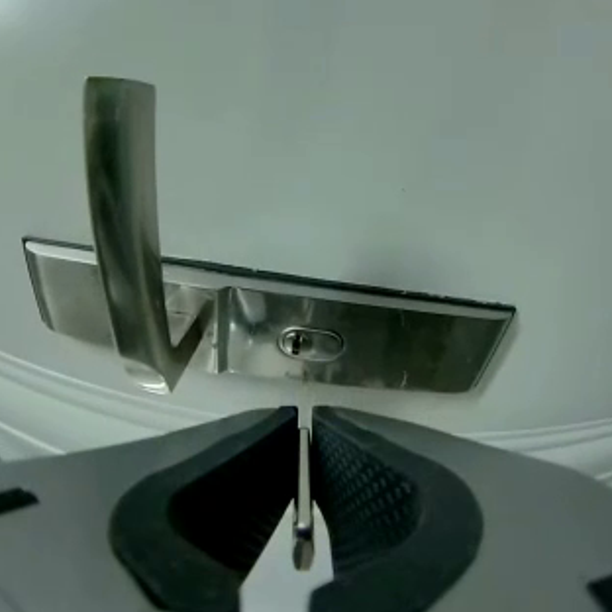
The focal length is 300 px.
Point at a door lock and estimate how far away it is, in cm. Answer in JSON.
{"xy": [312, 346], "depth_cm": 17.0}
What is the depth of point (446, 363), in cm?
17.8
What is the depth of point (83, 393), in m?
0.21
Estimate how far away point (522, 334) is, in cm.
17.7
